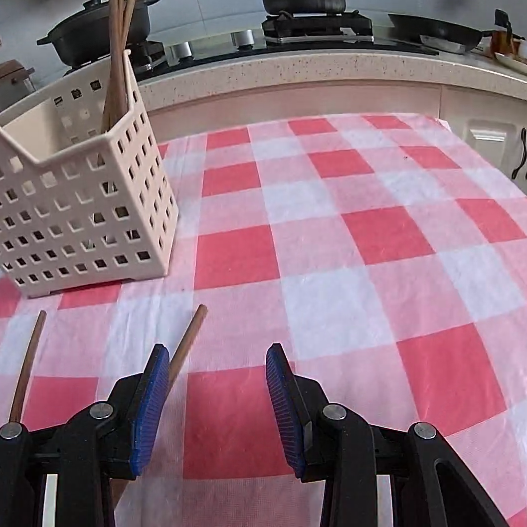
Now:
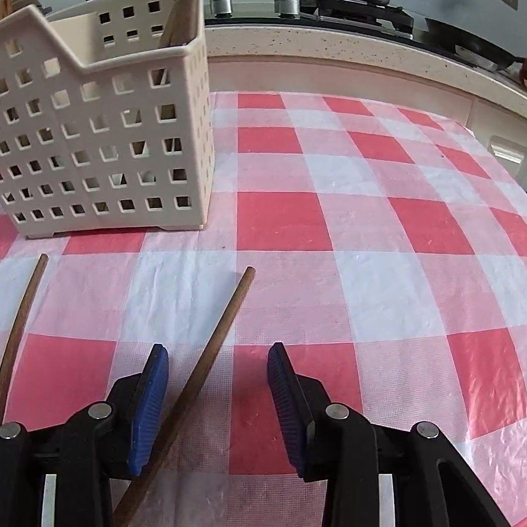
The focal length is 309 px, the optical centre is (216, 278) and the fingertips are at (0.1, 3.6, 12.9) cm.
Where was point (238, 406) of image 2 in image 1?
[190, 423]
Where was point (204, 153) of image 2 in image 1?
[156, 211]
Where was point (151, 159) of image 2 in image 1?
[108, 225]
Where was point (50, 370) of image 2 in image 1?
[50, 404]
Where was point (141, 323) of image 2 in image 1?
[117, 360]
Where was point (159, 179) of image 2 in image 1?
[119, 240]
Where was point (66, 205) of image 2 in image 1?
[53, 268]
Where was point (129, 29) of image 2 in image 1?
[80, 108]
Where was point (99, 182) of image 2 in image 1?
[74, 248]
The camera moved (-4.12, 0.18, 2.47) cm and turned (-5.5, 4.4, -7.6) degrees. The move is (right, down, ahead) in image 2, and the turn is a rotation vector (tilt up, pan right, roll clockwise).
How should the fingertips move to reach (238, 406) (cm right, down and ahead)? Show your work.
Same point in image 1: (190, 423)
Lens distortion: significant, but it mostly cancels in the depth
With the camera's turn undone = (190, 423) rotated by (5.5, -4.4, 7.6) degrees = (151, 384)
Disparity in x = 151 − 238 = -87 px
Pixels from centre = 151 − 216 = -65 px
Depth = (focal length × move right − pixels from centre × move ahead) ÷ disparity = (309 × (-4.12) − (-65) × 2.47) ÷ (-87) = (-1273.08 − (-160.55)) ÷ (-87) = -1112.53 ÷ (-87) = 12.8 cm
Right of the camera ≈ 1.0 cm
Down from the camera ≈ 5.6 cm
Offset = (right, down, depth) − fingertips = (1.0, 5.6, 12.8) − (0.1, 3.6, 12.9) = (0.9, 2.0, -0.1) cm
Would the fingertips close on that exact spot? no
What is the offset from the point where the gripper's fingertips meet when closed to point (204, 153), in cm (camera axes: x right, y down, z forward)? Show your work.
Same point in image 1: (156, 211)
Lens distortion: small
With the camera's turn undone = (156, 211) rotated by (5.5, -4.4, 7.6) degrees = (141, 168)
Disparity in x = 141 − 204 = -63 px
Pixels from centre = 141 − 216 = -75 px
Depth = (focal length × move right − pixels from centre × move ahead) ÷ disparity = (309 × (-4.12) − (-75) × 2.47) ÷ (-63) = (-1273.08 − (-185.25)) ÷ (-63) = -1087.83 ÷ (-63) = 17.3 cm
Right of the camera ≈ -0.8 cm
Down from the camera ≈ -7.5 cm
Offset = (right, down, depth) − fingertips = (-0.8, -7.5, 17.3) − (0.1, 3.6, 12.9) = (-0.9, -11.1, 4.4) cm
Would the fingertips close on that exact spot? no
